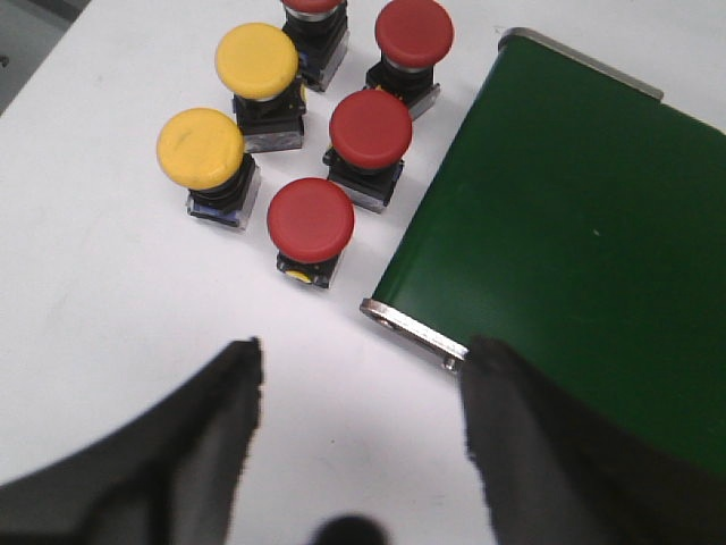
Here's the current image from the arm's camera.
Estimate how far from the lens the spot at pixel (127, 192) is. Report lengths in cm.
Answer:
The camera sees the spot at pixel (127, 192) at a depth of 31.8 cm.
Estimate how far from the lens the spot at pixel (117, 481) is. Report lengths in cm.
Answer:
The camera sees the spot at pixel (117, 481) at a depth of 6.6 cm.
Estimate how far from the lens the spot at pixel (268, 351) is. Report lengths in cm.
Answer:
The camera sees the spot at pixel (268, 351) at a depth of 30.0 cm.
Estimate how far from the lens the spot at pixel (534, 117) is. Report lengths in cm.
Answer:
The camera sees the spot at pixel (534, 117) at a depth of 26.6 cm.
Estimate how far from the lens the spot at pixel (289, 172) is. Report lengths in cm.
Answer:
The camera sees the spot at pixel (289, 172) at a depth of 32.6 cm.
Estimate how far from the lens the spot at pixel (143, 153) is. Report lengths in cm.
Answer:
The camera sees the spot at pixel (143, 153) at a depth of 32.4 cm.
